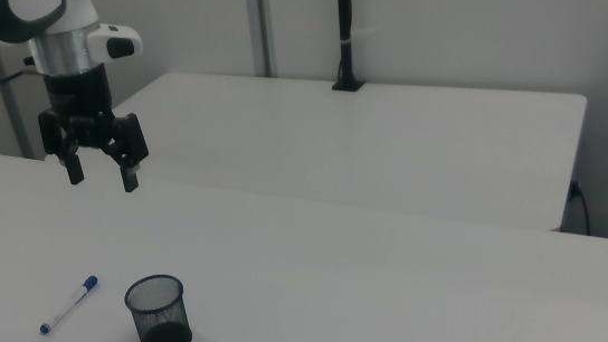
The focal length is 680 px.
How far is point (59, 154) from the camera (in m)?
0.909
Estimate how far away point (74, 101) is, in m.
0.818
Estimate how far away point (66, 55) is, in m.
0.784
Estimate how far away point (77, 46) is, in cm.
78.5
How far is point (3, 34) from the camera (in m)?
0.694
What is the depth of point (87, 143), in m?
0.876
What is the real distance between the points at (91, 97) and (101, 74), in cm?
3.2
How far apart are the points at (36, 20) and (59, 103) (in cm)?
13.6
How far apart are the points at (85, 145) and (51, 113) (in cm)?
6.6
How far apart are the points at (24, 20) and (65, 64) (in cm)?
10.0
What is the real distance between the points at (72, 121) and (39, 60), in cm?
9.6
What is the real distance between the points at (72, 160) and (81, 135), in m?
0.058
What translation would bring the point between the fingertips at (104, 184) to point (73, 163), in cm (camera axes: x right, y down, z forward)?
-4.3, -2.9, 0.3
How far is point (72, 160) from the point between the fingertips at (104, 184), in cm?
5.5
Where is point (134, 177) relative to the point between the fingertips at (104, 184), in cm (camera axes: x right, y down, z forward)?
4.7, -0.8, -3.6
